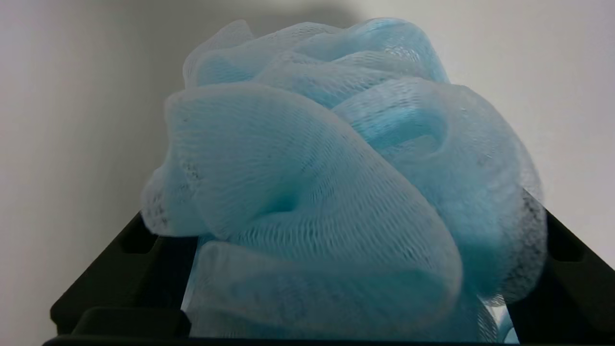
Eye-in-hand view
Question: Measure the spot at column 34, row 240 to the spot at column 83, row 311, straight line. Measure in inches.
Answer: 6 inches

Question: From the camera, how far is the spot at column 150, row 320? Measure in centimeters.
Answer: 6 centimeters

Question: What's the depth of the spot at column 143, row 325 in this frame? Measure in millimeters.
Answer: 61 millimeters

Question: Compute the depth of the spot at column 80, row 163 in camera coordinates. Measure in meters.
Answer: 0.16 meters

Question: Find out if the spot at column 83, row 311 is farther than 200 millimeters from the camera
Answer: no

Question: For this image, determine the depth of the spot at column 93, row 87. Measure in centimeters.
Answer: 16 centimeters

